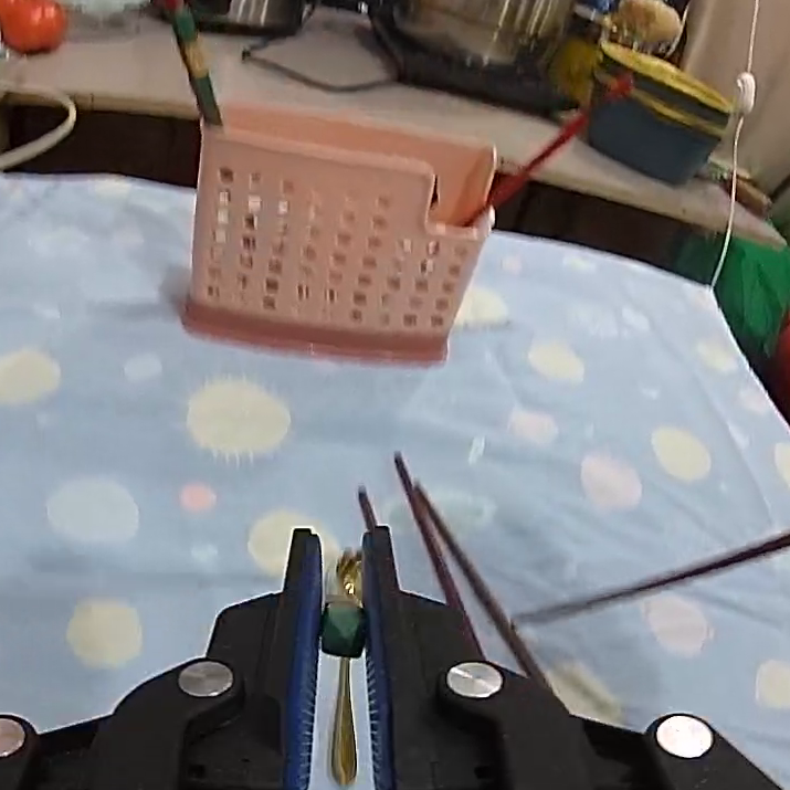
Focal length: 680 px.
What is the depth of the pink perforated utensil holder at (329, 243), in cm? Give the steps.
True size ≈ 18.0 cm
Edge pixels: (194, 219), (479, 253)
Apparent size = √((479 - 194)² + (253 - 219)²) = 287 px
Depth = focal length · true size / apparent size = 680 · 18.0 / 287 = 42.6 cm
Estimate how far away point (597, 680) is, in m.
0.31
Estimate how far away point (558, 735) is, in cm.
6.3
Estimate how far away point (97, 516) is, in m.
0.33
